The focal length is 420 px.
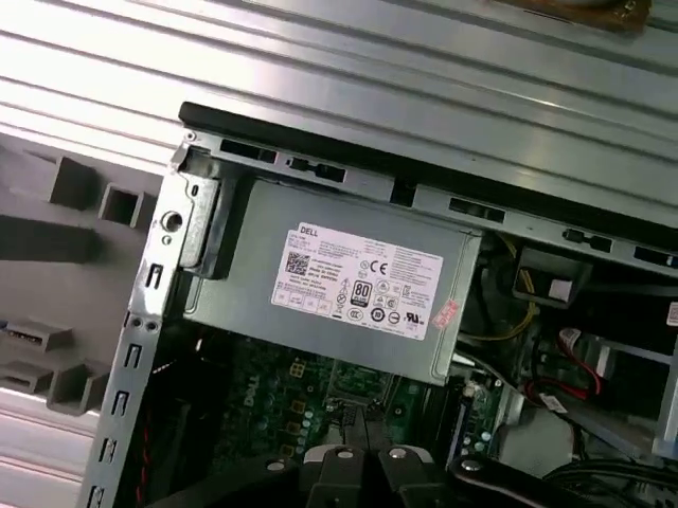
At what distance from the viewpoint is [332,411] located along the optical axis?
34.0cm

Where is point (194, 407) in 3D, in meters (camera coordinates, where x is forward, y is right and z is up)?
(0.243, -0.083, -0.086)

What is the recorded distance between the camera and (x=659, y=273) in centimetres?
19.8

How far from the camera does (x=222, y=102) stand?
376mm

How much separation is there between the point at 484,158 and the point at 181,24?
11.83 inches

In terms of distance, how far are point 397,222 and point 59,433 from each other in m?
0.350

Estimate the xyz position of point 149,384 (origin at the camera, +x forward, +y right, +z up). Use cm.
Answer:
(20.4, -9.2, -6.1)

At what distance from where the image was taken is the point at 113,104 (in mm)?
377

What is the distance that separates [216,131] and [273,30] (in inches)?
9.04

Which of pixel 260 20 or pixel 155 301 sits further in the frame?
pixel 260 20

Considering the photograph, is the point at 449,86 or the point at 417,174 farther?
the point at 449,86

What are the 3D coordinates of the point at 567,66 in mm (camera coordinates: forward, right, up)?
(376, 208, 176)

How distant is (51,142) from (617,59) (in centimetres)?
51.8

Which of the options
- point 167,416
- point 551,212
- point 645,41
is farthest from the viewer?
point 645,41

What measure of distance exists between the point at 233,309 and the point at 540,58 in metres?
0.355

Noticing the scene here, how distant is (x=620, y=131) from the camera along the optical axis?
0.375 m

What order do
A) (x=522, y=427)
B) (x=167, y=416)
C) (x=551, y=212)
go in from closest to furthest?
(x=551, y=212), (x=167, y=416), (x=522, y=427)

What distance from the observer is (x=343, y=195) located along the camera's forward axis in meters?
0.210

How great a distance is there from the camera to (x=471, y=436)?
1.077 feet

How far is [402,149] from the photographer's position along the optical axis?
37.6 centimetres

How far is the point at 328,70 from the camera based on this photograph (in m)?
0.378

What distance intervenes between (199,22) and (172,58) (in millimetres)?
41

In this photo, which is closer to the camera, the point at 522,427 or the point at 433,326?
the point at 433,326
